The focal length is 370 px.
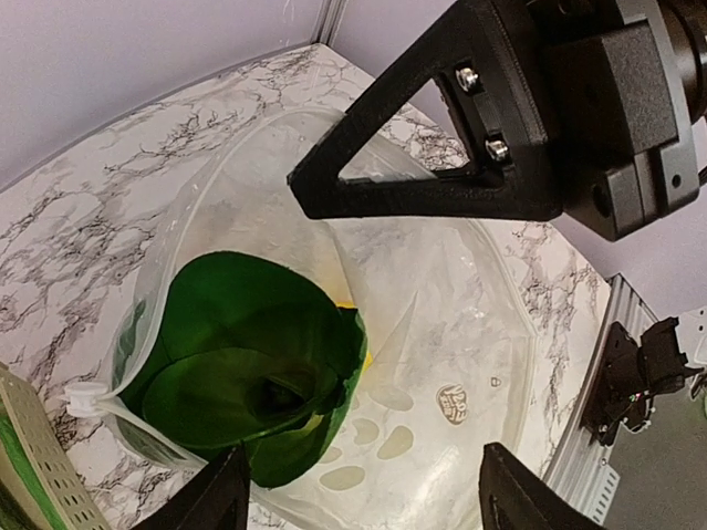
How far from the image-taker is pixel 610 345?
46.2cm

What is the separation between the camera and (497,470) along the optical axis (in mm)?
77

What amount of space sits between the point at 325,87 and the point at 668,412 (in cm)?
80.6

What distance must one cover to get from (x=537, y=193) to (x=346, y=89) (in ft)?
1.838

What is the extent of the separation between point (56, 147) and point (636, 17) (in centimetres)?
57.4

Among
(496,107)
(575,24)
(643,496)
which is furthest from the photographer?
(643,496)

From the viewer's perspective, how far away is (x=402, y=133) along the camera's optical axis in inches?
21.94

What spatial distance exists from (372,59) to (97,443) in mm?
719

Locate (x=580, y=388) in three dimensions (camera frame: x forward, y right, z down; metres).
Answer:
(0.418, 0.304, 0.165)

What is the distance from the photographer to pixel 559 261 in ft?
1.724

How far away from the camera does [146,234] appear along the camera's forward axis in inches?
14.13

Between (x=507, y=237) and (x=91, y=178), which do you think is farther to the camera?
(x=507, y=237)

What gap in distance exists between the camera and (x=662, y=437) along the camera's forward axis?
416 mm

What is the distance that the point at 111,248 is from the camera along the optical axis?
0.339 m

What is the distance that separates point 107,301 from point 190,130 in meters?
0.254

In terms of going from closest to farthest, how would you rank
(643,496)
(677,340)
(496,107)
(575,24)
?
(575,24) → (496,107) → (677,340) → (643,496)

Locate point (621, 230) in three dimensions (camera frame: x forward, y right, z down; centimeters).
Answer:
(7.0, 6.1, -0.8)

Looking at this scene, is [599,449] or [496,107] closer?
[496,107]

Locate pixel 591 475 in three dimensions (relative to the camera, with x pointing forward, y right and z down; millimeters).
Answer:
(357, 303, 268)

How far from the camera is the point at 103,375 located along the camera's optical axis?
0.917ft

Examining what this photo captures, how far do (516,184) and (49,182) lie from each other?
499 millimetres

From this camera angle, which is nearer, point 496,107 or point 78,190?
point 496,107

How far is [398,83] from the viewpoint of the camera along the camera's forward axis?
9.2 cm
